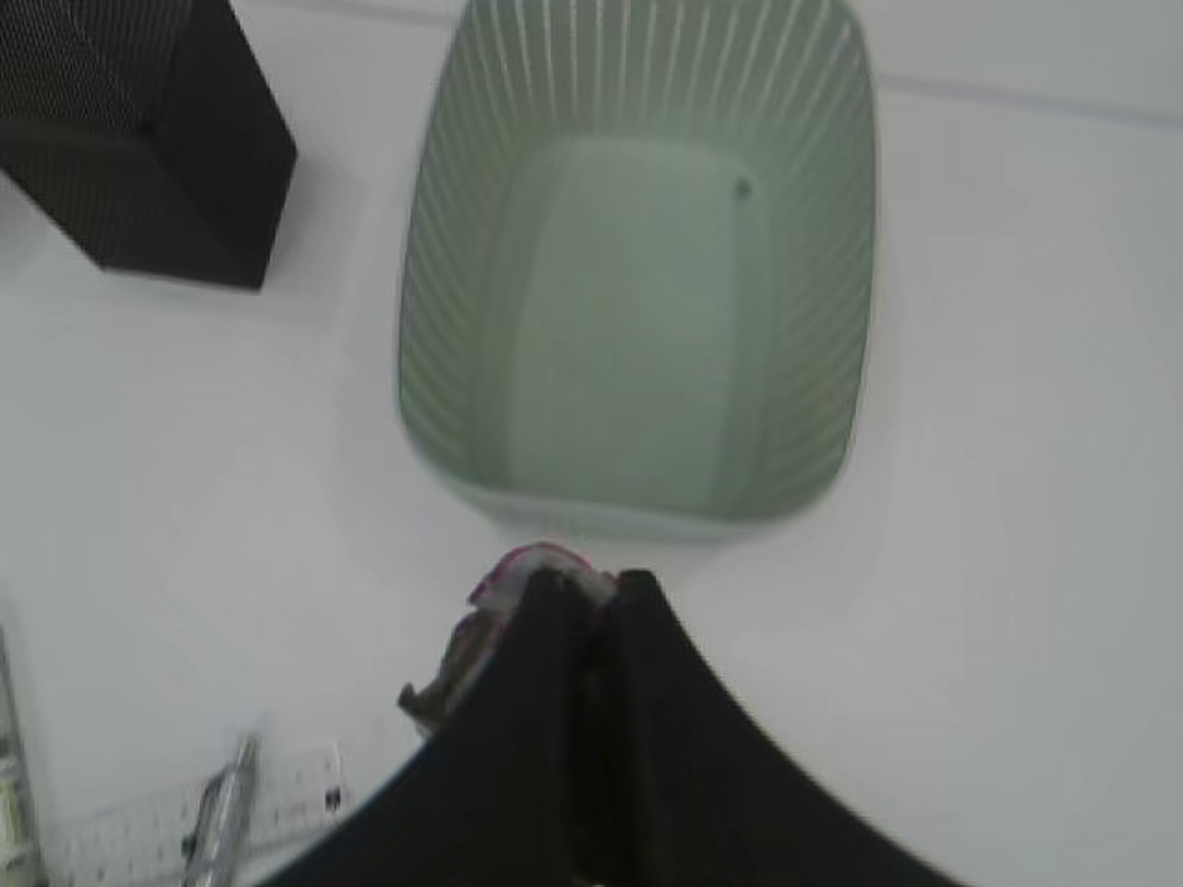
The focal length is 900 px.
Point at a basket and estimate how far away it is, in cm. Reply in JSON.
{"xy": [634, 315], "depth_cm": 39.6}
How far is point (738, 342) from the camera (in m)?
0.39
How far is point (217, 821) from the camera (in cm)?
32.1
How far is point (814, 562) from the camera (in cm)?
36.5
